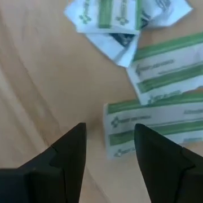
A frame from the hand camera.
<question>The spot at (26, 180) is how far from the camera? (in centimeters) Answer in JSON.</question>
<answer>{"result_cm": 3.3}</answer>
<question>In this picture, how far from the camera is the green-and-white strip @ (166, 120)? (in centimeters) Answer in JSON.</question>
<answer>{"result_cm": 11.9}</answer>
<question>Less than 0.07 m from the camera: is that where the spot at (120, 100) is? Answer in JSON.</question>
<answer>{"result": false}</answer>
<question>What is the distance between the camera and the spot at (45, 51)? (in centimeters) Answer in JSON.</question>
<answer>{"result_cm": 10.1}</answer>
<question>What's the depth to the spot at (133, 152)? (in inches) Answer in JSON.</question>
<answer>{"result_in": 4.7}</answer>
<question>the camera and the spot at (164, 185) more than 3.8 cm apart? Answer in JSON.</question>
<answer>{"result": true}</answer>
